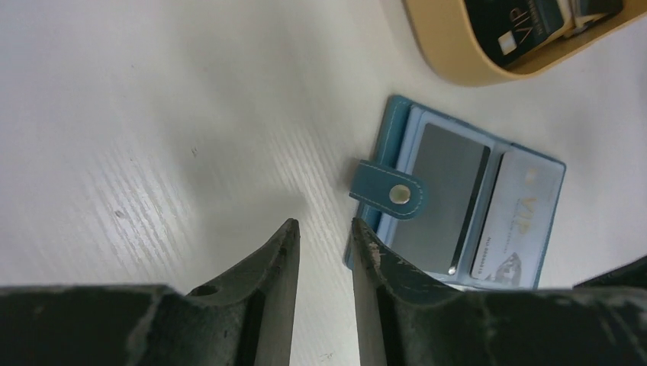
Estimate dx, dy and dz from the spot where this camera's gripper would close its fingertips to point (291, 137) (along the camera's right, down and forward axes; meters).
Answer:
(-0.018, -0.043, 0.022)

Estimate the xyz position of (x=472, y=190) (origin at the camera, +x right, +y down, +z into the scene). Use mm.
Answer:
(92, 4, 210)

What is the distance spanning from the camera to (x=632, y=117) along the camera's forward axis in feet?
0.894

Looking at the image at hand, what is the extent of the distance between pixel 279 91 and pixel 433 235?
12.5 cm

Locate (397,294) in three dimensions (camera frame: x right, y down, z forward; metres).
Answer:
(0.014, 0.023, 0.068)

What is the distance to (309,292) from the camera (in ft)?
0.609

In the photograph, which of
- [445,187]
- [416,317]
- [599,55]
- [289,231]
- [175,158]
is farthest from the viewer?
[599,55]

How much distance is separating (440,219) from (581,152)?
0.145m

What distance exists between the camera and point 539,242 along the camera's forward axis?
0.233m

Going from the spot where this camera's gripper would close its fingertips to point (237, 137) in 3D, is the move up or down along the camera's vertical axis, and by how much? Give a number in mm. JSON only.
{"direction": "up", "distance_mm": 41}

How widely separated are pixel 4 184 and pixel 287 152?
11.7 cm

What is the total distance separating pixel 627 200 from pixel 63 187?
40.0 cm

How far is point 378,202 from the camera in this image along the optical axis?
0.550ft

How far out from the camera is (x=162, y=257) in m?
0.156

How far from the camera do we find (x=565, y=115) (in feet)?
0.801

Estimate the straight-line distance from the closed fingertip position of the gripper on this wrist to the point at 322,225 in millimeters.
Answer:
35

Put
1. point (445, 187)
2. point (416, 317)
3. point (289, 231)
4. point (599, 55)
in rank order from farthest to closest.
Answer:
1. point (599, 55)
2. point (445, 187)
3. point (289, 231)
4. point (416, 317)

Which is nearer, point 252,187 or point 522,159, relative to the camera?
point 252,187

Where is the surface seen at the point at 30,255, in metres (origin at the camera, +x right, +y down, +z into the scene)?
(-0.125, 0.030, 0.138)

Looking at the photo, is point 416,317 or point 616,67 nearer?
point 416,317

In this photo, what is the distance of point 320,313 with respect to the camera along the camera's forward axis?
19.0 cm

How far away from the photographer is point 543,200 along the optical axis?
0.231 meters

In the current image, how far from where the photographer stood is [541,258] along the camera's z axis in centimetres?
24.0

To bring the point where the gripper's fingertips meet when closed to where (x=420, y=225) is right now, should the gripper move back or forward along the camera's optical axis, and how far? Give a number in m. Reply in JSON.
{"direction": "forward", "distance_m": 0.050}

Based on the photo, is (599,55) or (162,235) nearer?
(162,235)

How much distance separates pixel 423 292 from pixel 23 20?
175 mm

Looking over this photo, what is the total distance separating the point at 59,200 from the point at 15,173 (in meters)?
0.018
